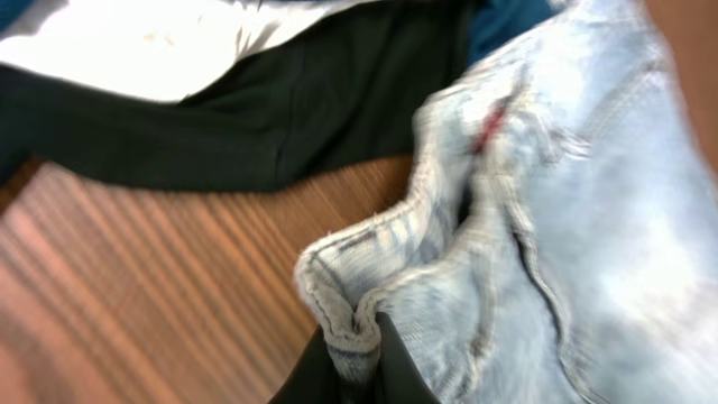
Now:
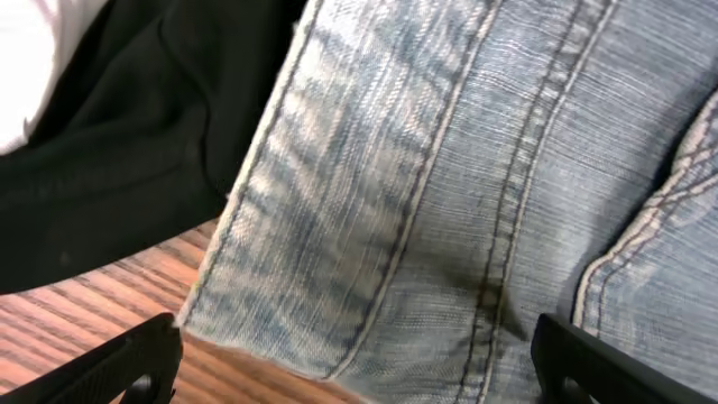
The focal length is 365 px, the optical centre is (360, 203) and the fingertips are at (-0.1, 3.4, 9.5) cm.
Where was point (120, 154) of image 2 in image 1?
[224, 134]
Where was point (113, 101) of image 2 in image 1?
[239, 105]
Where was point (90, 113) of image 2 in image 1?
[221, 105]
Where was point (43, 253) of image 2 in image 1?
[141, 168]
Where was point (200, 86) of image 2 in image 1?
[292, 122]
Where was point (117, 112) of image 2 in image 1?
[237, 112]
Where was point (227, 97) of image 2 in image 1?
[305, 133]
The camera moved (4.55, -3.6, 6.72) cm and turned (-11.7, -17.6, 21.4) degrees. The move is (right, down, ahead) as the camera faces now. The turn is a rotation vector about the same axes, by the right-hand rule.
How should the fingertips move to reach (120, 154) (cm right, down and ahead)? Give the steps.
In image 1: (224, 134)
Lens distortion: small
With the camera's turn undone = (224, 134) rotated by (11.7, 17.6, -21.4) degrees = (308, 96)
Shift in x = 308 - 120 = 188 px
Pixels from centre = 308 - 360 = -52 px
Depth = (focal length * move right - pixels from centre * move ahead) / shift = (365 * 4.55 - (-52) * 6.72) / 188 = (1660.75 - (-349.44)) / 188 = 2010.19 / 188 = 10.7 cm
Right of the camera = (x - centre x) * depth / focal length = (120 - 360) * 10.7 / 365 = -7.0 cm
Down from the camera = (y - centre y) * depth / focal length = (154 - 203) * 10.7 / 365 = -1.4 cm
From the fingertips = (right, down, depth) - fingertips = (-7.0, -1.4, 10.7) - (-0.1, 3.4, 9.5) = (-6.9, -4.8, 1.2) cm
Between the fingers? no
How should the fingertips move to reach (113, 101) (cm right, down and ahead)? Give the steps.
In image 1: (239, 105)
Lens distortion: small
With the camera's turn undone = (239, 105) rotated by (11.7, 17.6, -21.4) degrees = (309, 62)
Shift in x = 309 - 113 = 196 px
Pixels from centre = 309 - 360 = -51 px
Depth = (focal length * move right - pixels from centre * move ahead) / shift = (365 * 4.55 - (-51) * 6.72) / 196 = (1660.75 - (-342.72)) / 196 = 2003.47 / 196 = 10.2 cm
Right of the camera = (x - centre x) * depth / focal length = (113 - 360) * 10.2 / 365 = -6.9 cm
Down from the camera = (y - centre y) * depth / focal length = (101 - 203) * 10.2 / 365 = -2.9 cm
From the fingertips = (right, down, depth) - fingertips = (-6.9, -2.9, 10.2) - (-0.1, 3.4, 9.5) = (-6.8, -6.3, 0.7) cm
Between the fingers? no
